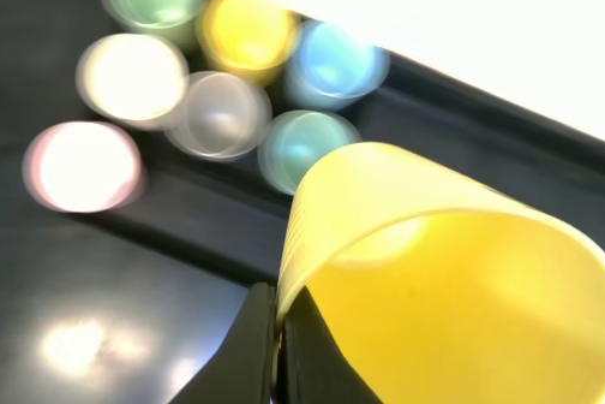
### Tell me the width of the standing pastel cups at x=222, y=113 in the real world.
75 mm

### Compare the standing pastel cups at x=222, y=113 with the yellow plastic cup at x=447, y=285: which one is closer to the camera?
the yellow plastic cup

